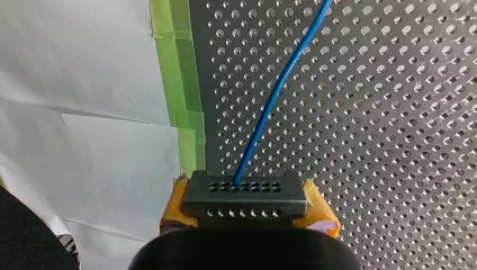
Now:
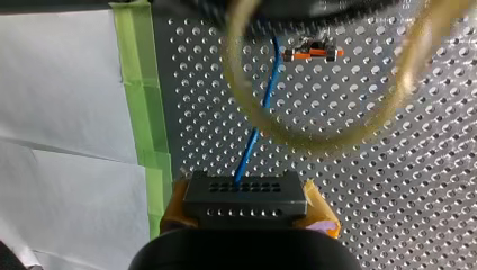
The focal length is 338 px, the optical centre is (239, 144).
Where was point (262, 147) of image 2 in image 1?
[303, 102]
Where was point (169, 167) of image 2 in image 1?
[202, 126]
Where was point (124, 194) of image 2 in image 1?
[155, 157]
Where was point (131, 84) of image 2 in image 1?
[162, 38]
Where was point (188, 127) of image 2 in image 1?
[222, 83]
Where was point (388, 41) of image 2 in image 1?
out of view
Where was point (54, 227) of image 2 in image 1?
[84, 195]
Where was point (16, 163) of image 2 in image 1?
[44, 129]
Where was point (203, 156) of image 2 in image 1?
[238, 114]
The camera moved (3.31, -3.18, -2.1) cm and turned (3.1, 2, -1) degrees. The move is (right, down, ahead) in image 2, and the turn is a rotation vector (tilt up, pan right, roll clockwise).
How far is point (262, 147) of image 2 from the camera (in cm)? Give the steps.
Match in image 1: (303, 102)
Lens distortion: small
With the camera's turn undone = (303, 102) rotated by (-3.1, -2, 1) degrees = (291, 122)
Parallax in x = 291 - 262 = 29 px
Pixels from centre = 291 - 239 = 52 px
Depth = (focal length * move right - pixels from centre * move ahead) / parallax = (338 * 3.31 - 52 * (-2.1)) / 29 = (1118.78 - (-109.2)) / 29 = 1227.98 / 29 = 42.3 cm
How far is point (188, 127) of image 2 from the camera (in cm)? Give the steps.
Match in image 1: (222, 83)
Lens distortion: small
With the camera's turn undone = (222, 83) rotated by (-3.1, -2, 1) degrees = (211, 101)
Parallax in y = 101 - 127 = -26 px
Pixels from centre = 101 - 144 = -43 px
Depth = (focal length * move down - pixels from centre * move ahead) / parallax = (338 * (-3.18) - (-43) * (-2.1)) / (-26) = (-1074.84 - 90.3) / (-26) = -1165.14 / (-26) = 44.8 cm
